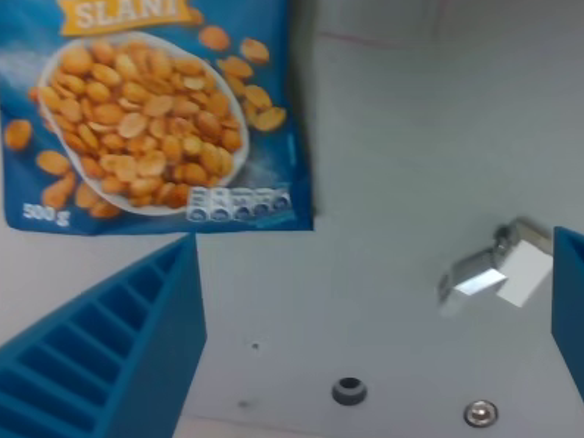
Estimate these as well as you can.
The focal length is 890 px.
depth of the surface at 244,327: 0.46 m
depth of the surface at 136,138: 0.39 m
distance from camera to the surface at 490,175: 0.41 m
real distance the surface at 253,43 to the surface at 343,194: 0.10 m
the surface at 44,105 depth: 0.39 m
the surface at 234,40 or the surface at 343,194 in front: the surface at 234,40
